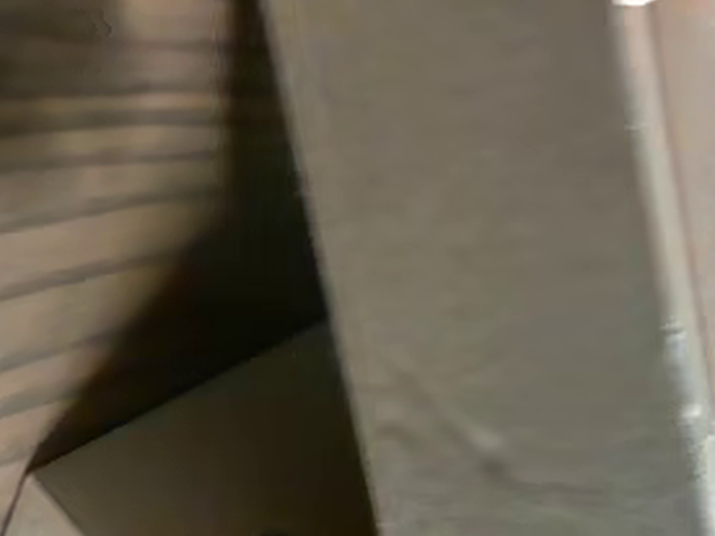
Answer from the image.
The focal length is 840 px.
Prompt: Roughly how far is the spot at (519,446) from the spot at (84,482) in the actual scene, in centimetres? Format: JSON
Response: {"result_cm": 8.8}

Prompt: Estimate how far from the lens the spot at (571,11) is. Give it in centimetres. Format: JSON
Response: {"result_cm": 7.9}

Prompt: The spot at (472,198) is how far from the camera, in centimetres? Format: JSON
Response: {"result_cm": 8.9}

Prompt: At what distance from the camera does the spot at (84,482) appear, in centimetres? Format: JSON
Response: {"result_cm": 14.7}

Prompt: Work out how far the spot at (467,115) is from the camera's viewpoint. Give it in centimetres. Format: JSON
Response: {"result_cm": 8.6}

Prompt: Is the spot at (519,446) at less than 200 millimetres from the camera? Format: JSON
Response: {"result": true}

